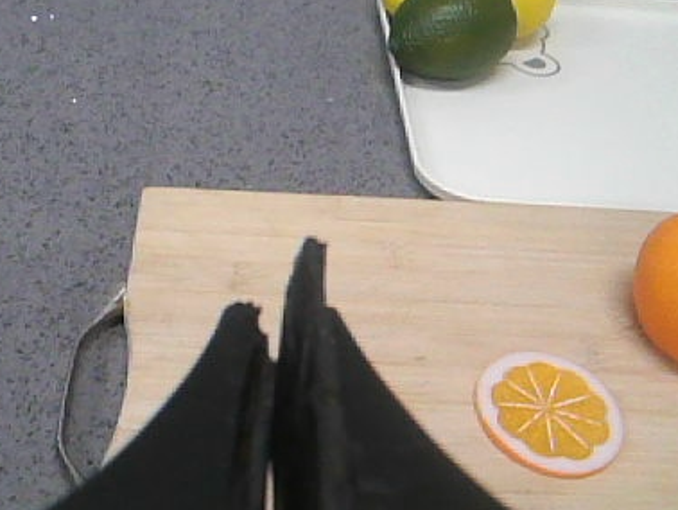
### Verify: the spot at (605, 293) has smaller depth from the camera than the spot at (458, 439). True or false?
false

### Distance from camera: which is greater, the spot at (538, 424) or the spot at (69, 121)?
the spot at (69, 121)

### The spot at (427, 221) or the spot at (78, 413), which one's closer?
the spot at (78, 413)

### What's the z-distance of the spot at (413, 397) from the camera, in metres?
approx. 0.361 m

